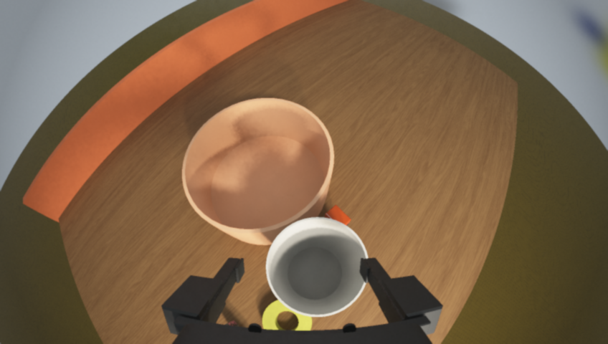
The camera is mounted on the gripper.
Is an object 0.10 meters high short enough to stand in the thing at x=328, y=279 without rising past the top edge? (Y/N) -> Y
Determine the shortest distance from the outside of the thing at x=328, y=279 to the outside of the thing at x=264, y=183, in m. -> Roughly 0.02 meters
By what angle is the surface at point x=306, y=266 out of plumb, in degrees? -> Roughly 90°
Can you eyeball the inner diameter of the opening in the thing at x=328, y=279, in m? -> Roughly 0.08 meters
